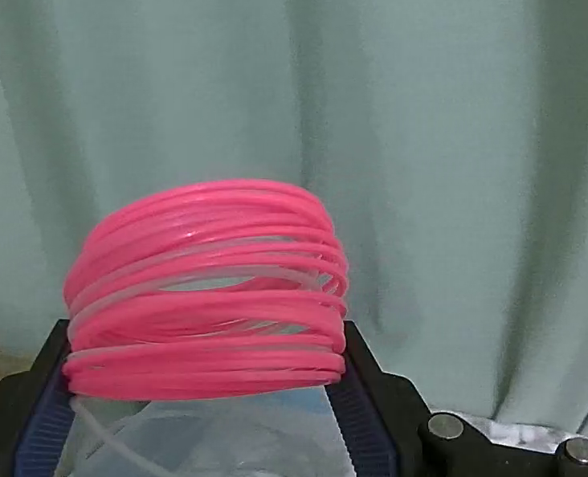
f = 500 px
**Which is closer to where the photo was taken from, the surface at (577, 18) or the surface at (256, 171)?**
The surface at (577, 18)

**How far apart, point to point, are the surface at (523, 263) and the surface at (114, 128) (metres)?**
Approx. 0.424 m

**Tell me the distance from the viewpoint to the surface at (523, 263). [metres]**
Approx. 0.446 m

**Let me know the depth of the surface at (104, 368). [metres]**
Approx. 0.091 m

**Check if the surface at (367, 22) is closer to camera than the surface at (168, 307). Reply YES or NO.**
NO

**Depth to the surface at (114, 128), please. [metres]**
Approx. 0.454 m

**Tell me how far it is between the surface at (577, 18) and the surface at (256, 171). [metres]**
Approx. 0.333 m

